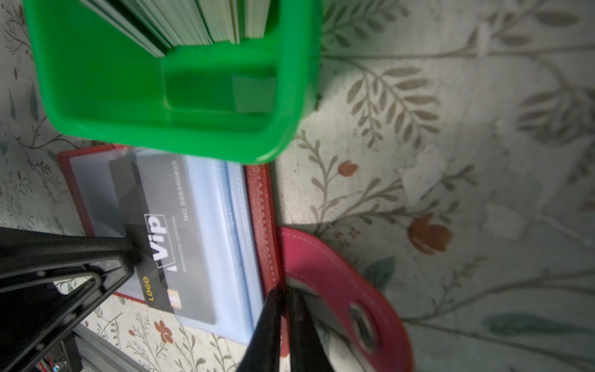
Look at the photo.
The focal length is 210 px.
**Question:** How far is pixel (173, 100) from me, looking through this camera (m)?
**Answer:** 0.100 m

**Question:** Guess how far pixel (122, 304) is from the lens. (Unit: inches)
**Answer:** 6.8 in

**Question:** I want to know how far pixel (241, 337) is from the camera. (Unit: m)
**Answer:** 0.104 m

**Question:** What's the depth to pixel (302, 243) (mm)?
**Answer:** 85 mm

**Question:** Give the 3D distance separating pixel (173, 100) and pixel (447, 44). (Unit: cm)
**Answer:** 10.7 cm

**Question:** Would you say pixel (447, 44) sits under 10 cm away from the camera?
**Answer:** yes

